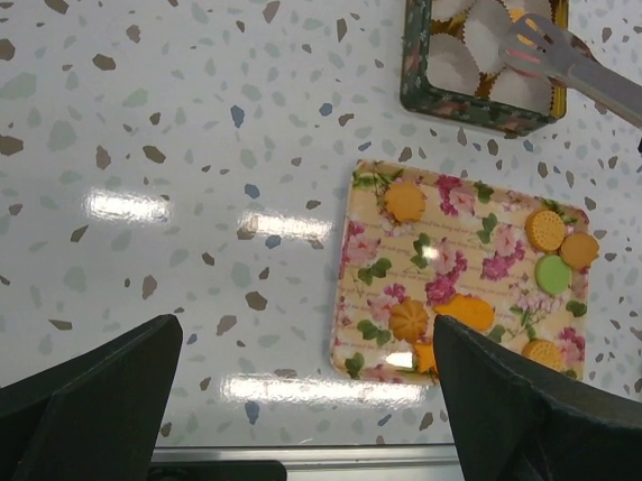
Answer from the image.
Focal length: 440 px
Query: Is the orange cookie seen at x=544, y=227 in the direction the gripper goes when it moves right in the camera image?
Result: yes
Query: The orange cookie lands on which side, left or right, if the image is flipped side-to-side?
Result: left
